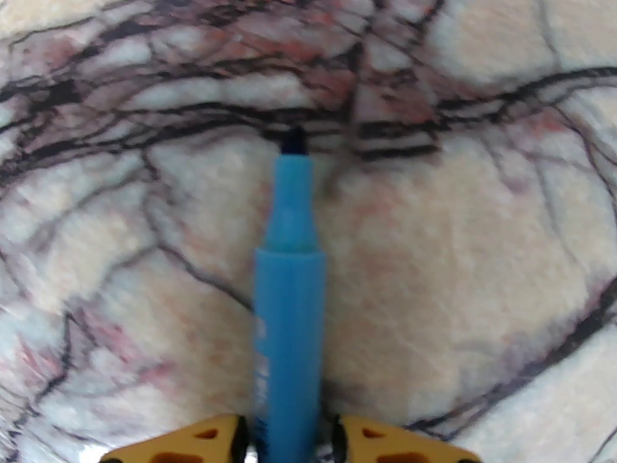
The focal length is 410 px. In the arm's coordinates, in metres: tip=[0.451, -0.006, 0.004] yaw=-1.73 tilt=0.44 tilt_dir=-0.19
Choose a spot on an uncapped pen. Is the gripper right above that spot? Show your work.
Uncapped pen: at (288, 310)
Spot straight below the gripper: (301, 401)
Offset right in the image ≈ -0.003 m
Offset up in the image ≈ 0.028 m
Image right, in the arm's axes = (cos(yaw), sin(yaw)) = (cos(-1.73), sin(-1.73)) = (-0.159, -0.987)
Image up, in the arm's axes = (-sin(yaw), cos(yaw)) = (0.987, -0.159)
Move = offset right × image right + offset up × image up = -0.003 × (-0.159, -0.987) + 0.028 × (0.987, -0.159) = (0.028, -0.001) m
New position = tip + move = (0.451, -0.006) + (0.028, -0.001) = (0.479, -0.007) m
Length of the move = √(0.028² + (-0.001)²) = 0.028 m
Lined up (within 0.02 m)? 0.028 ≥ 0.02, so no
